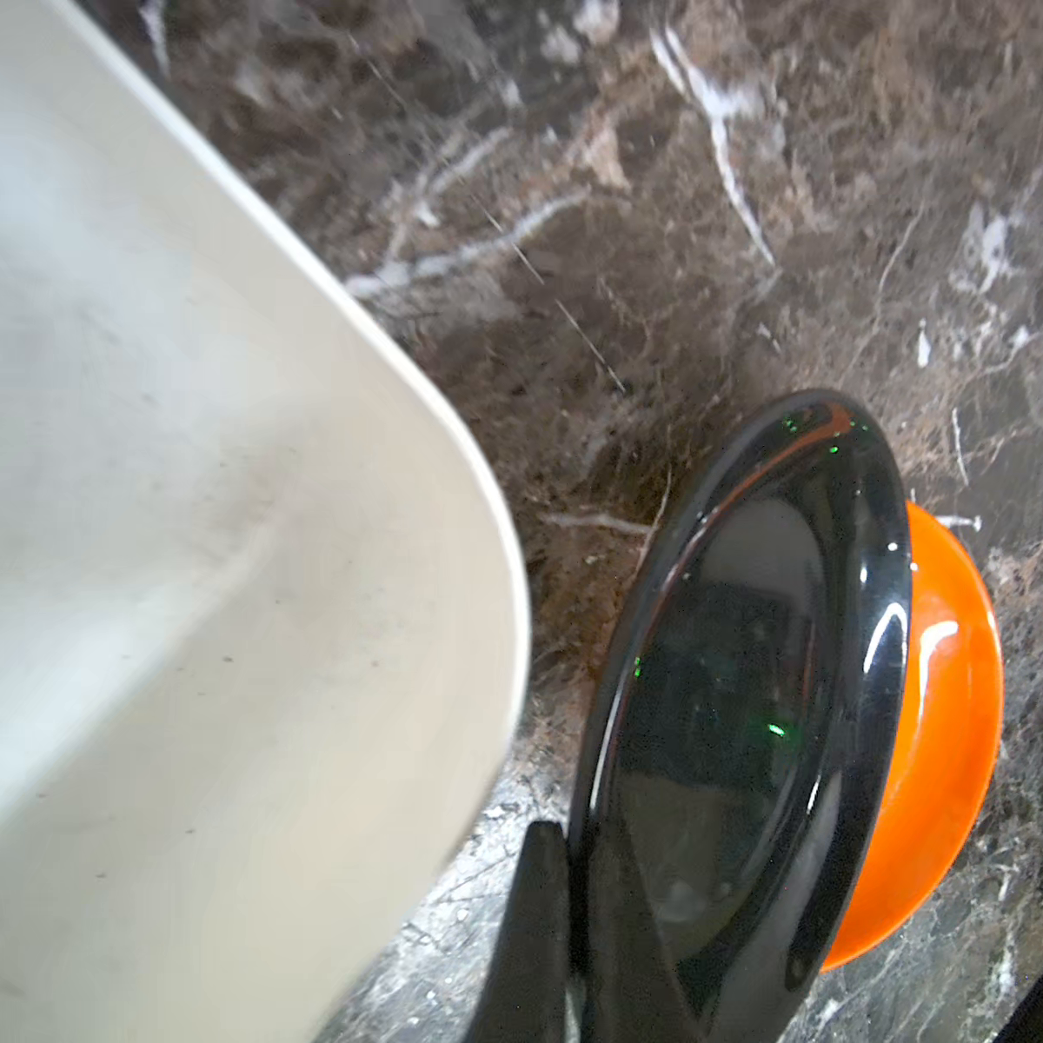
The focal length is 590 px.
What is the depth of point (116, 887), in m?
0.142
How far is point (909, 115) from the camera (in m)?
0.199
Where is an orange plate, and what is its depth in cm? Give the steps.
Pixel: (955, 667)
Opposite edges: (898, 926), (967, 552)
Span in the image = sqrt((967 - 898)^2 + (926 - 552)^2) = 380 px
Real span ≈ 12.6 cm
Distance from the camera = focal length * real span / span in the image = 590 * 12.6 / 380 = 19.6 cm
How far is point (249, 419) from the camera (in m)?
0.142
